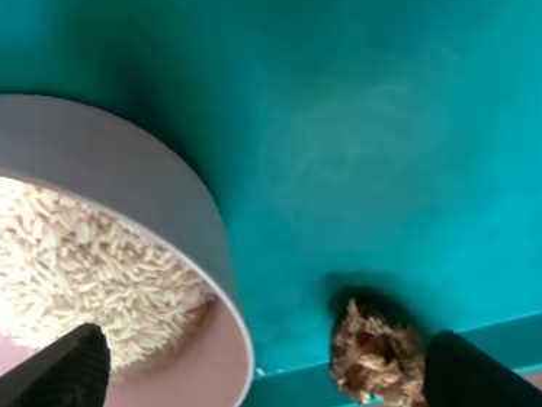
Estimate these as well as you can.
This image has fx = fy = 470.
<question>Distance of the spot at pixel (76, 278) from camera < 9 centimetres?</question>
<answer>No.</answer>
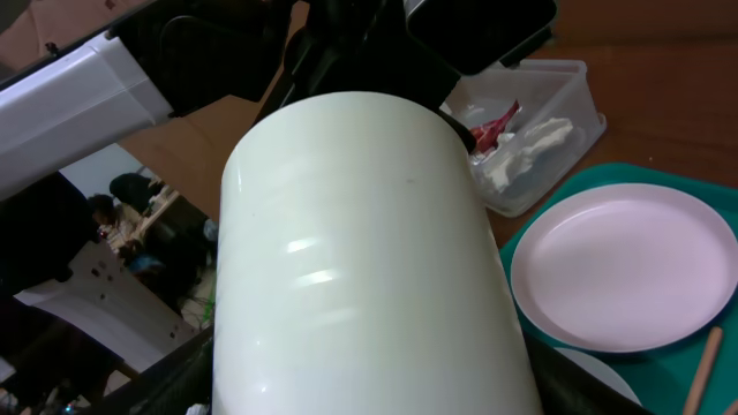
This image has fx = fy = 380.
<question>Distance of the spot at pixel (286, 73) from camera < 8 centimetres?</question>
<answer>No.</answer>
